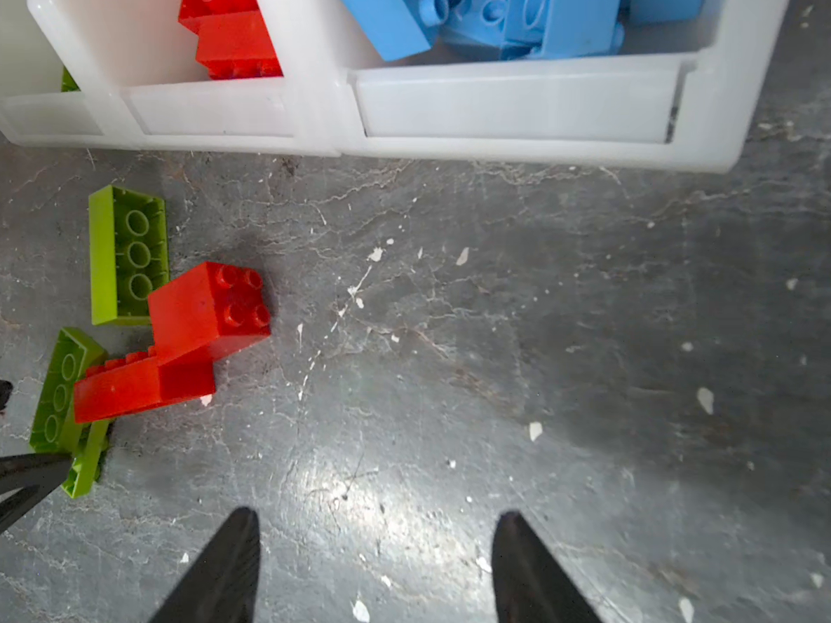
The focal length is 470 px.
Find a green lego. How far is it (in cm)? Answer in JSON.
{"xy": [127, 225], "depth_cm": 23.7}
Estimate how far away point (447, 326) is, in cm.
17.8
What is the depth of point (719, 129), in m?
0.11
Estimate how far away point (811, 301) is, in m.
0.13
